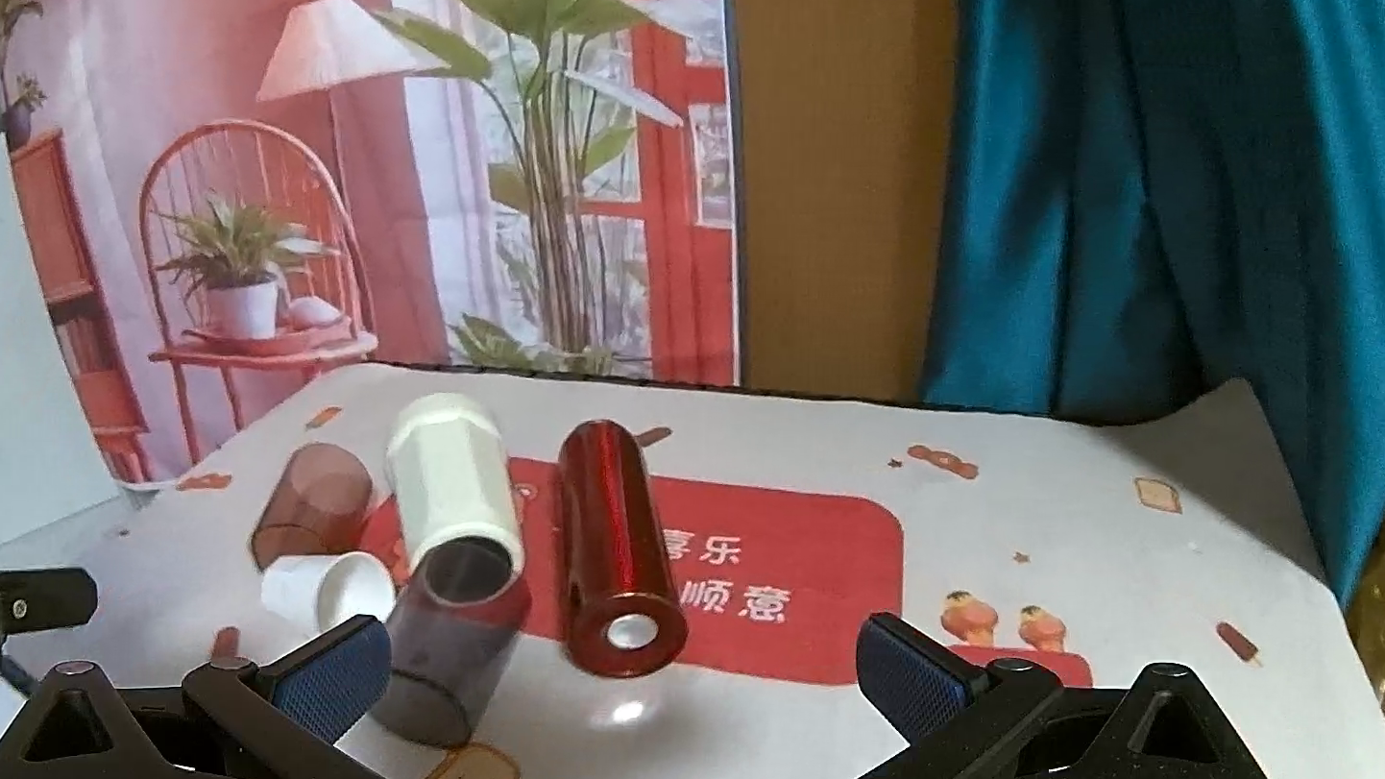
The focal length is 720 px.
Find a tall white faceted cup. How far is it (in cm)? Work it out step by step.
Location: (454, 485)
Edges: (396, 503), (510, 482)
Size in pixels = √((510 − 396)² + (503 − 482)²) = 116 px
Actual size ≈ 7.4 cm
Depth = focal length × actual size / size in pixels = 720 × 7.4 / 116 = 45.9 cm
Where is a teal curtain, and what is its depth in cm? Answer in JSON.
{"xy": [1184, 114], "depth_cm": 32.4}
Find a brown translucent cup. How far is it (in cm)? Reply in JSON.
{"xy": [314, 514], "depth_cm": 44.0}
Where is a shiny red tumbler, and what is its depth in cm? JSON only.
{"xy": [616, 547], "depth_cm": 39.5}
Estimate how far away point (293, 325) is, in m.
0.958
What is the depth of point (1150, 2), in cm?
30.2
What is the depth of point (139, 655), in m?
0.393
